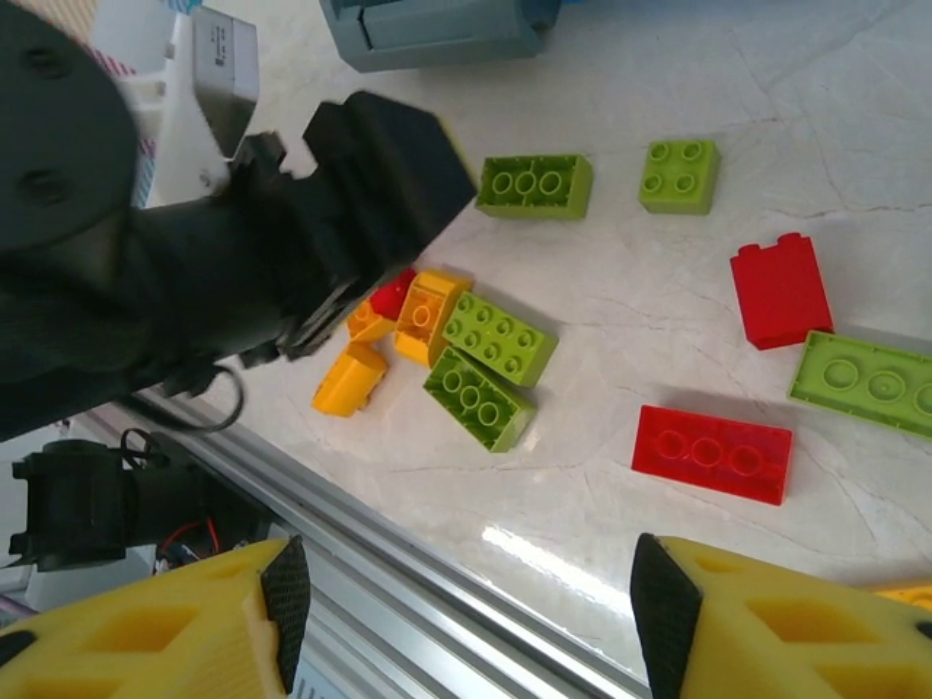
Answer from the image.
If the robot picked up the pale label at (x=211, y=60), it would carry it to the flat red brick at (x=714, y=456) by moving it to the right in the frame.
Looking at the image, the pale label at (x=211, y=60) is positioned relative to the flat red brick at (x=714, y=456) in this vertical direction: up.
